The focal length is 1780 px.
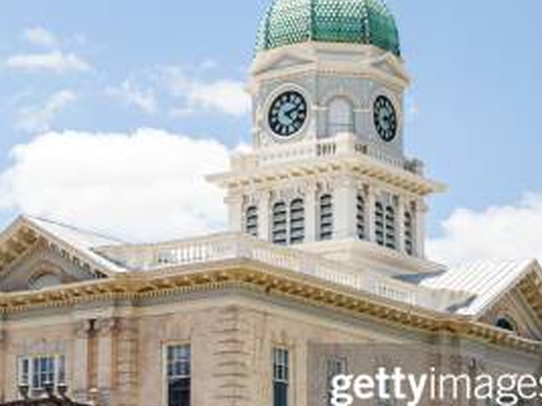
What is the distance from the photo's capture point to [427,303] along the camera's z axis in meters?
58.9

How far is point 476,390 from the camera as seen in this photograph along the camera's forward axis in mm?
59255

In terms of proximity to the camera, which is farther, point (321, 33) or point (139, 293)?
point (321, 33)

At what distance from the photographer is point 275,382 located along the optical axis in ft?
170

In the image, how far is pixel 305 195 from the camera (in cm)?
6566

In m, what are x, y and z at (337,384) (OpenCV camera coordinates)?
(2.03, 5.51, 53.88)

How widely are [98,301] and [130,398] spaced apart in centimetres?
325

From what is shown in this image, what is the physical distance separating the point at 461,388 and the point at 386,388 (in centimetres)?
363

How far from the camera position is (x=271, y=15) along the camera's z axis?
2684 inches

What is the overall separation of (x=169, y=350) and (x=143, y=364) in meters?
0.92

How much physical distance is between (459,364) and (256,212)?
37.4 feet

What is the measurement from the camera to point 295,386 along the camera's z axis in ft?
172

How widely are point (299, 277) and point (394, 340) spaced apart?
6.67m

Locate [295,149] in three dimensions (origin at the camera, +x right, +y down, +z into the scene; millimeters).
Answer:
(895, -1981, 65835)

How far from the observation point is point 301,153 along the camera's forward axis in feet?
216

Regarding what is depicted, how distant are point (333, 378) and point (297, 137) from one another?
48.2ft

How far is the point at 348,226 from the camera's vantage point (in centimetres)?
6456

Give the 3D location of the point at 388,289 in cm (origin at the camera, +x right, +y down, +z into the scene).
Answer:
(380, 279, 5762)

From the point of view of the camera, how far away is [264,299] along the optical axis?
51.5 meters

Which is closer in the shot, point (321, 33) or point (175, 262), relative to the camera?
point (175, 262)
